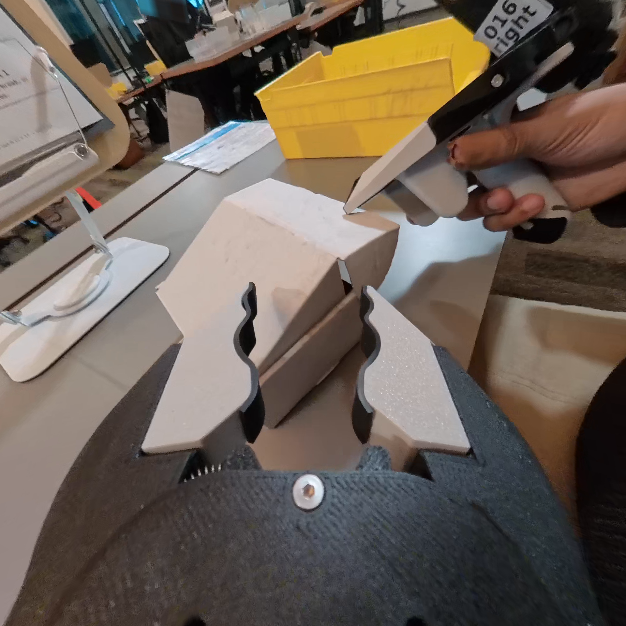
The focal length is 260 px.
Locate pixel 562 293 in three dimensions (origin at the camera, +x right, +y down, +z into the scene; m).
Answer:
(0.921, -0.073, 0.970)

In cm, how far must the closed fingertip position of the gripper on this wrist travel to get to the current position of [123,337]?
25.2

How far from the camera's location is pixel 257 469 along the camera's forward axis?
6.0cm

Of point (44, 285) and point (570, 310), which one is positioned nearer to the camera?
point (570, 310)

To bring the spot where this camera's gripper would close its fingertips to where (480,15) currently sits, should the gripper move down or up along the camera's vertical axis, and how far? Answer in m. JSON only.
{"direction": "up", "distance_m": 0.186}

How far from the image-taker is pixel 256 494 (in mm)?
50

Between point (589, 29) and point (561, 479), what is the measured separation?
0.288 metres

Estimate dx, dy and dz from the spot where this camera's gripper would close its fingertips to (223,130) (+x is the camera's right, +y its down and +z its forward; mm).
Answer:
(-238, -472, 549)

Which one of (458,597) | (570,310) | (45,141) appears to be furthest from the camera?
(570,310)

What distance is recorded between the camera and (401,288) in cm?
23.5

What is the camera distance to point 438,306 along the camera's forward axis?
21.4 centimetres

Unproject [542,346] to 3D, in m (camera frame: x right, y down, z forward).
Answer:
(0.216, 0.032, 0.247)

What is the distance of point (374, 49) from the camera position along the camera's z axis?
1.468 ft

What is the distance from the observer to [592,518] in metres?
0.151

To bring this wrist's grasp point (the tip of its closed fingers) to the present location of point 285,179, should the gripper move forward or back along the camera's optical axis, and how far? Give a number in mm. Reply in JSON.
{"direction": "forward", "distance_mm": 280}

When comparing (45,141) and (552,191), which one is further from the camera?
(45,141)

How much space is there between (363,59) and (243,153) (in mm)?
276

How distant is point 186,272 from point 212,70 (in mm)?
2710

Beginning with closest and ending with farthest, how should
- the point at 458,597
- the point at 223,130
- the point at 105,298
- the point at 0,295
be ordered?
the point at 458,597 → the point at 105,298 → the point at 0,295 → the point at 223,130

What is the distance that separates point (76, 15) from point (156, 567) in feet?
22.731

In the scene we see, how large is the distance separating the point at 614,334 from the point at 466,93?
0.845 ft

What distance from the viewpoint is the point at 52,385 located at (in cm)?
27.1

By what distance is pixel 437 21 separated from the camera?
1.284 ft

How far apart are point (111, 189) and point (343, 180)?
12.740 ft

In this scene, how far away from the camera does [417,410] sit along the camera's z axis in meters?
0.070

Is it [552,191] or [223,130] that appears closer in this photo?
[552,191]

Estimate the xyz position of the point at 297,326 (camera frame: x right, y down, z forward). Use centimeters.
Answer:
(-0.9, 0.8, 15.2)
